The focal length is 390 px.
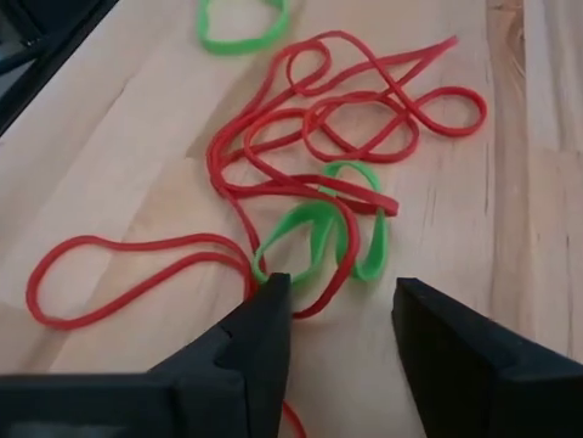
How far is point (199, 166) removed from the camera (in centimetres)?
15.5

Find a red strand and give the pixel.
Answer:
(238,258)

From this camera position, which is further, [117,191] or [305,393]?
[117,191]

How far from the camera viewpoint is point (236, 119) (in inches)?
6.41

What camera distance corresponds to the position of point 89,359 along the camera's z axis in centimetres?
11.9

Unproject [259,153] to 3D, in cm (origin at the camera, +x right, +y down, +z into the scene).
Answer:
(-1.2, -2.5, 15.1)

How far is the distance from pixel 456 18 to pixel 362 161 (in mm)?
92

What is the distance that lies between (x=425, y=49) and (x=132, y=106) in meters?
0.133

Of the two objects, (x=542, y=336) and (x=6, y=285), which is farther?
(x=6, y=285)

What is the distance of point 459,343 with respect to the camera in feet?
0.219

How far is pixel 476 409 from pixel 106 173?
154mm

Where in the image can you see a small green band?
(321, 231)

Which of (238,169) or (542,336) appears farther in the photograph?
(238,169)

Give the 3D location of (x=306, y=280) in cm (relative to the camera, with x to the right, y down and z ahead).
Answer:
(0.5, 1.8, 11.8)

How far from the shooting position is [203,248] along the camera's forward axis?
133 mm

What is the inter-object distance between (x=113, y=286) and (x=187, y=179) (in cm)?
4.6

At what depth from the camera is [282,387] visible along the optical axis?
8.9cm

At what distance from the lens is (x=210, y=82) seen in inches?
7.23

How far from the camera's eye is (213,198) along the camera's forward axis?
144mm
